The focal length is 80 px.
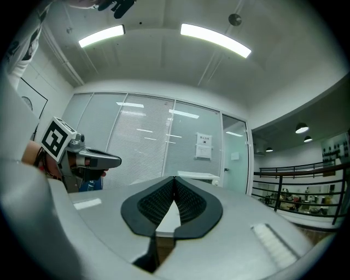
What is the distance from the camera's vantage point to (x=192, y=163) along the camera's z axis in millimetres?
1372

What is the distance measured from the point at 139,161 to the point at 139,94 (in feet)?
4.433

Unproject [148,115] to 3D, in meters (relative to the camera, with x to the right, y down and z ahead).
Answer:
(-0.520, -0.410, 1.476)

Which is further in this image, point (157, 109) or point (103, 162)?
point (157, 109)

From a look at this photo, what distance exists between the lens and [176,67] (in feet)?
6.084

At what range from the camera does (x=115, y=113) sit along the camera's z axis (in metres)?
1.379

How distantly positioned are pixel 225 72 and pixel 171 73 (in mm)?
1515

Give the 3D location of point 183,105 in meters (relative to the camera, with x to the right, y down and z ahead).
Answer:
(0.154, -0.661, 1.648)

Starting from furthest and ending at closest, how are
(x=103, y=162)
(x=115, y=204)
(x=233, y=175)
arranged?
1. (x=233, y=175)
2. (x=103, y=162)
3. (x=115, y=204)

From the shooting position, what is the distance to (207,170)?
137.8 centimetres

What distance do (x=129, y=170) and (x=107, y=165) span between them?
1288 mm

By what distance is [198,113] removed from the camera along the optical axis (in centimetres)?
165.5

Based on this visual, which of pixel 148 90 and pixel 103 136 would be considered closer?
pixel 103 136

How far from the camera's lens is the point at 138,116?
4.730 feet

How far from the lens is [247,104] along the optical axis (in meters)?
1.964

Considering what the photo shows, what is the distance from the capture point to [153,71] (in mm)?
1770

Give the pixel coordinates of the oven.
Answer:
(196, 176)

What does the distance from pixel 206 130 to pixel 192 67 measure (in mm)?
1796
